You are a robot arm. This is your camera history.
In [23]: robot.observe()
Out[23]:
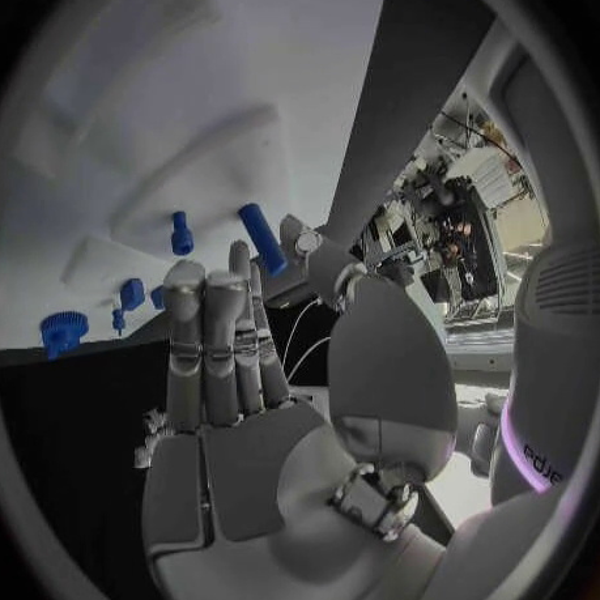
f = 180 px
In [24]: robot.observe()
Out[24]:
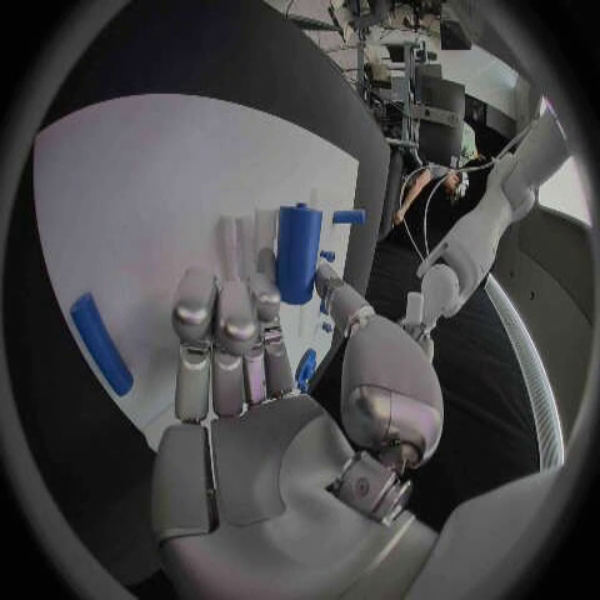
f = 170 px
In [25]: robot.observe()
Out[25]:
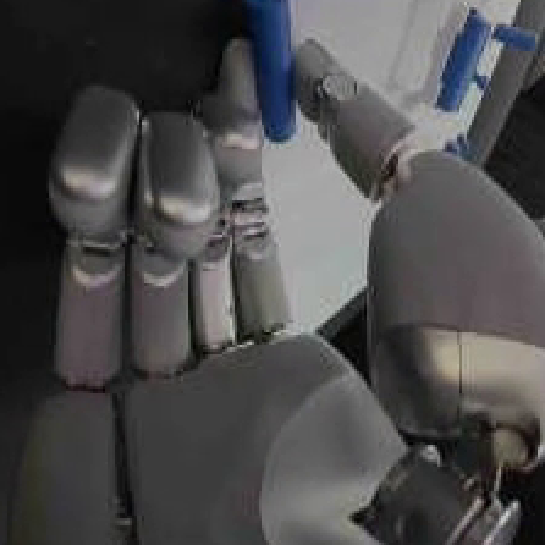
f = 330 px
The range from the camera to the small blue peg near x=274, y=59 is 10.4 cm.
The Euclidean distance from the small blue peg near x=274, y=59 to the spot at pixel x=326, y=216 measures 13.6 cm.
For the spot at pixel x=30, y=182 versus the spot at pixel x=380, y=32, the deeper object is the spot at pixel x=380, y=32.
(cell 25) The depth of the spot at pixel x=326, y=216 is 23.2 cm.
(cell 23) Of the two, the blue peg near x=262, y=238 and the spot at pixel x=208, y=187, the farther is the blue peg near x=262, y=238.
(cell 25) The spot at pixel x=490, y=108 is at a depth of 44.0 cm.
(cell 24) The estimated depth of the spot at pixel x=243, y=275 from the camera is 13.8 cm.
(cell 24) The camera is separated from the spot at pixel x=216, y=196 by 9.9 cm.
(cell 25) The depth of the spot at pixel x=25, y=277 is 11.6 cm.
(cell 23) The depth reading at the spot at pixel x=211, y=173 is 8.1 cm.
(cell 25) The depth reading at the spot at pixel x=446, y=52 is 20.5 cm.
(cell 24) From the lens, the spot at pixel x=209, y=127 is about 7.7 cm away.
